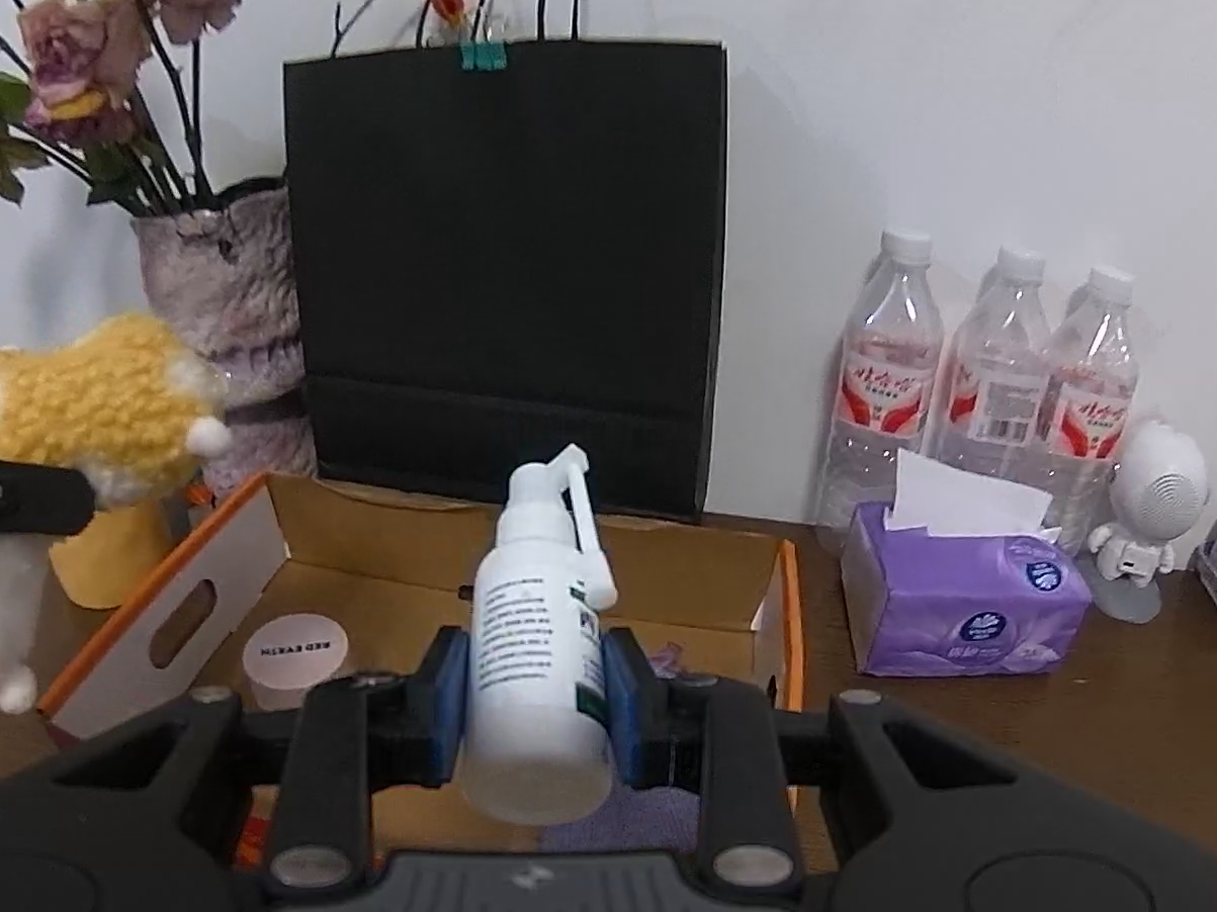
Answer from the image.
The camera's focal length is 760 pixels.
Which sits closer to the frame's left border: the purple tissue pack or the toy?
the toy
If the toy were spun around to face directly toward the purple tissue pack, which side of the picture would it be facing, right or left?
right
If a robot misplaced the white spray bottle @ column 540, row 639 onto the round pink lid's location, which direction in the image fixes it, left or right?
right
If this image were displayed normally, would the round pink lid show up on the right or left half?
left
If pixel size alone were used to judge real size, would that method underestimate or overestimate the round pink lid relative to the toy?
underestimate
